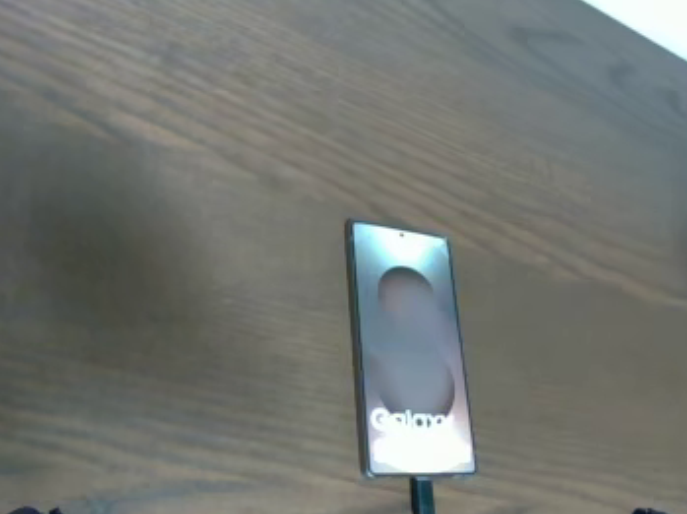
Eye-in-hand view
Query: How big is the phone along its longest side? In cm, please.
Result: It measures roughly 15.9 cm.
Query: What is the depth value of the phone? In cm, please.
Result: It's about 41.1 cm away.
